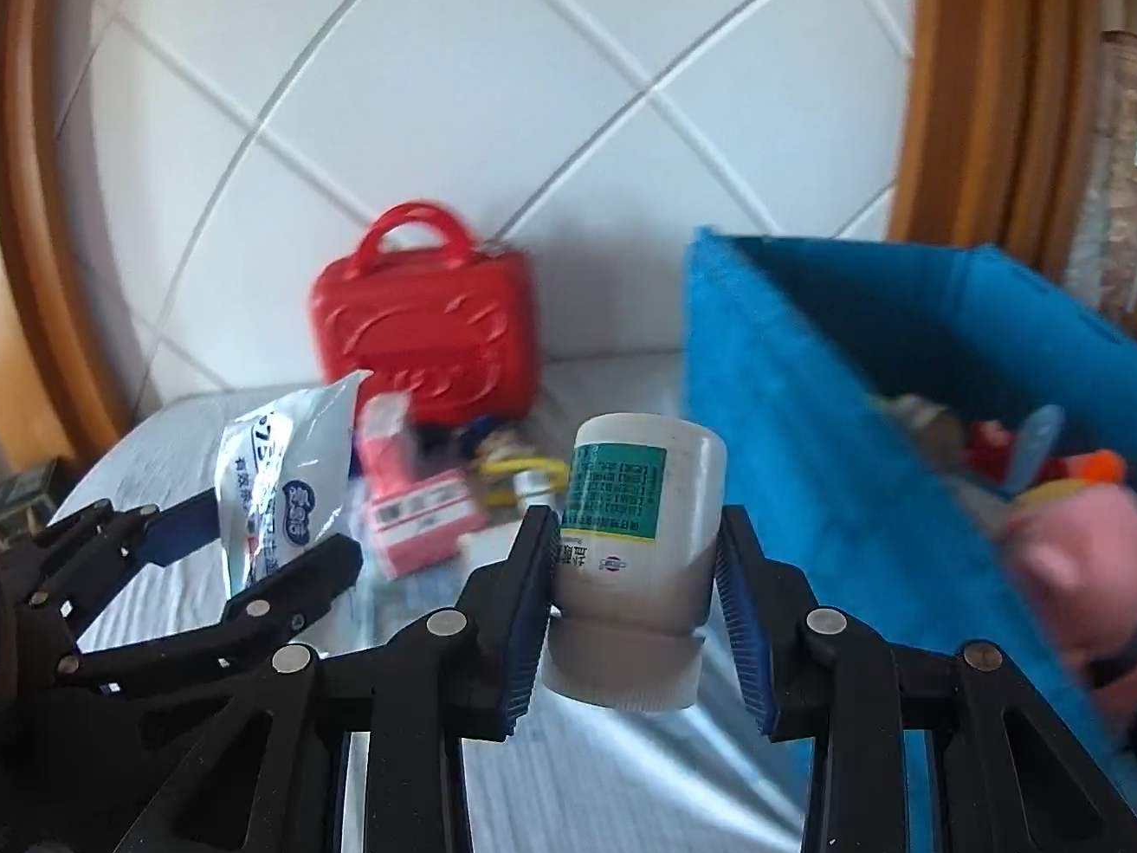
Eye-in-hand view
[request] Moving the blue crate located at <821, 396> the least distance sideways to touch a side border, which border, left or right, would it touch?
[reply] right
[request] Ignoring the half of the frame that the part of the blue crate located at <821, 396> is in, which half remains to look at, left or right?
[reply] left
